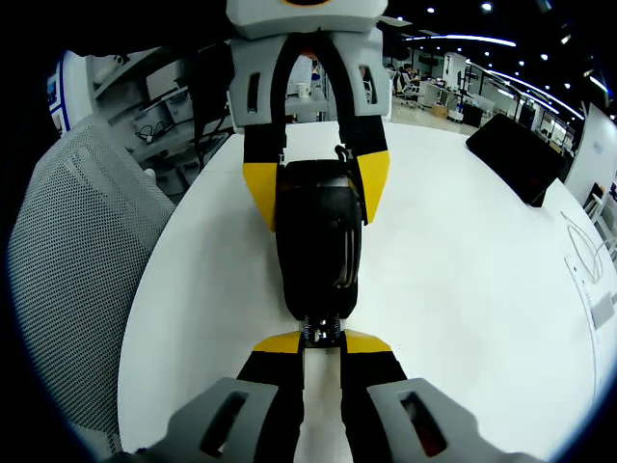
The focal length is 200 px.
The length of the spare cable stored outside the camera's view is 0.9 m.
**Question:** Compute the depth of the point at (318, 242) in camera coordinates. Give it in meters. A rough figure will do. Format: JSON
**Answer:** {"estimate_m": 0.09}

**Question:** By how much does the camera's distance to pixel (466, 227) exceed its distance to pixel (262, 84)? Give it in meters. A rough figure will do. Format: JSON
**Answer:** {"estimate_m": 0.10}

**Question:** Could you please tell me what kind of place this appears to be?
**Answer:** A large, open indoor workspace

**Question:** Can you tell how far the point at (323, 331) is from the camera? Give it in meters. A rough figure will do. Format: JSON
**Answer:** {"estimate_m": 0.11}

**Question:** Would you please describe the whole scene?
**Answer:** Two grippers with yellow-tipped fingers, one at the top and one at the bottom, are holding a dark object with a shiny metallic end above a white table. A grey mesh chair back is on the left, and a flat black object and a white power strip with a cable lie on the right side of the table. Behind them is a large indoor room with bright ceiling lights, shelves and desks.

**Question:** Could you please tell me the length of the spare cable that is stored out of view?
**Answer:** The spare cable is 0.9 m long.

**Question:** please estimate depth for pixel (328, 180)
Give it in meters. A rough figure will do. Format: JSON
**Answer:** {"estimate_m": 0.10}

